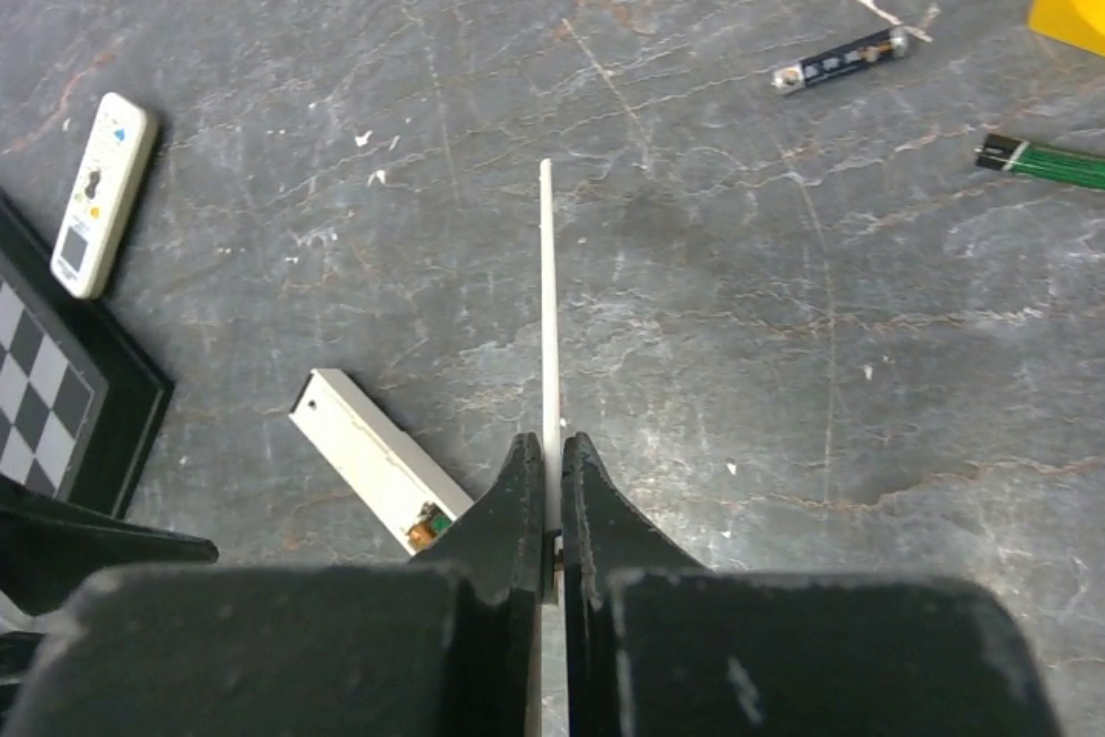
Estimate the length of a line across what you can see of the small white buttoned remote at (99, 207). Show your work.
Real size ≈ 12.8 cm
Edge pixels: (72, 292), (132, 105)
Size in the image = sqrt((132 - 72)^2 + (292 - 105)^2) = 196 px
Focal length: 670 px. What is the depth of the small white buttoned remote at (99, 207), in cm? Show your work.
Depth = focal length * real size / size in the image = 670 * 12.8 / 196 = 43.8 cm
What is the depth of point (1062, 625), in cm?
19.4
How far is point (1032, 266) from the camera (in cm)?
20.0
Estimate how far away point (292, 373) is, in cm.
35.9
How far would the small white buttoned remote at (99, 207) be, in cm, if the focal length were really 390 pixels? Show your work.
Depth = focal length * real size / size in the image = 390 * 12.8 / 196 = 25.5 cm
